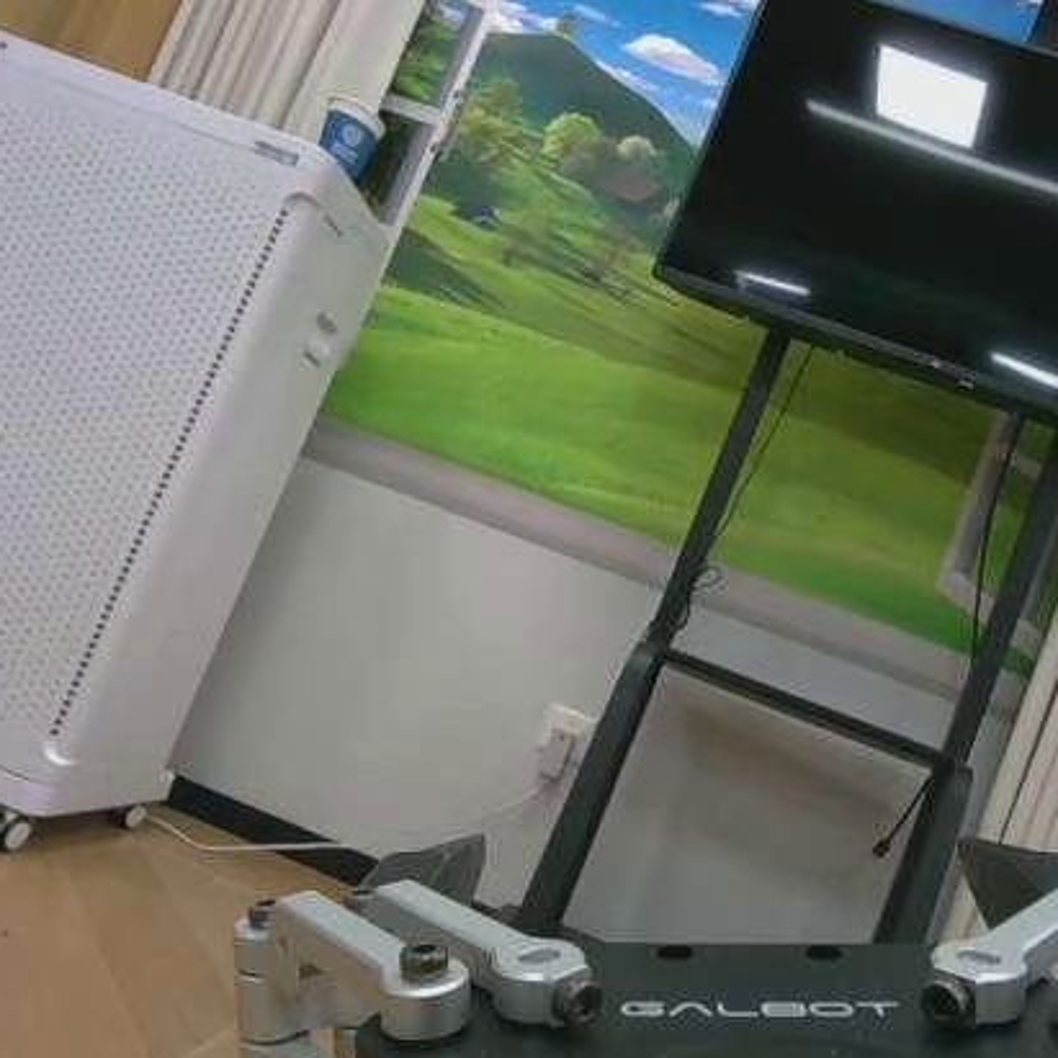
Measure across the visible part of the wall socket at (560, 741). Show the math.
True size ≈ 12.6 cm
Opposite edges: (545, 779), (573, 712)
Apparent size = sqrt((573 - 545)^2 + (779 - 712)^2) = 73 px
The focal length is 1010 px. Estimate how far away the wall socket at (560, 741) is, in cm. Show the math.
Depth = focal length * true size / apparent size = 1010 * 12.6 / 73 = 174.3 cm
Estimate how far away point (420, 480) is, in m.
1.856
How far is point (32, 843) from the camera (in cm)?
140.5
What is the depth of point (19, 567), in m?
1.366
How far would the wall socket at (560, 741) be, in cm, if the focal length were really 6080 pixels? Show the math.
Depth = focal length * true size / apparent size = 6080 * 12.6 / 73 = 1049.4 cm
